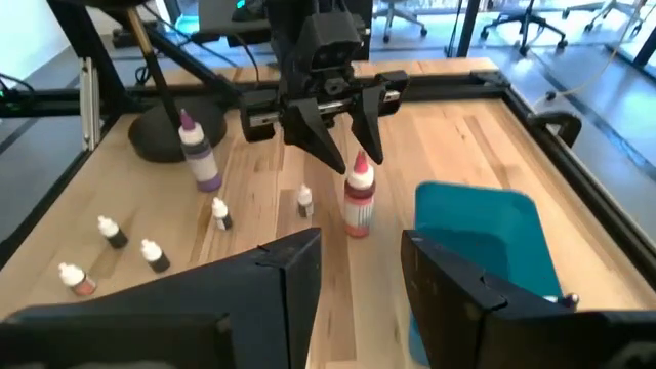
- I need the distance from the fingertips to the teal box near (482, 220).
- approx 12.8 inches
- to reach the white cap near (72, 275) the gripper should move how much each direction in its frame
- 10.9 inches left, 5.8 inches down and 7.3 inches forward, gripper frame.
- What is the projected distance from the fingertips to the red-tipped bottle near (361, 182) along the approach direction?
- The red-tipped bottle near (361, 182): 9.1 inches.
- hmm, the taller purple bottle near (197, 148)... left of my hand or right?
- Pretty sure it's left.
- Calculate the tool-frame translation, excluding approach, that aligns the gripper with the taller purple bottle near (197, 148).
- In gripper coordinates, pointing the fingers straight at the taller purple bottle near (197, 148) calls for a shift of 7.3 inches left and 1.9 inches down.
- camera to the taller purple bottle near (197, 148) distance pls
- The depth is 16.6 inches.
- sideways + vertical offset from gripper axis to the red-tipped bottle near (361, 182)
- Aligning the claw with the red-tipped bottle near (361, 182) in the tool frame takes 0.7 inches right and 2.5 inches down.
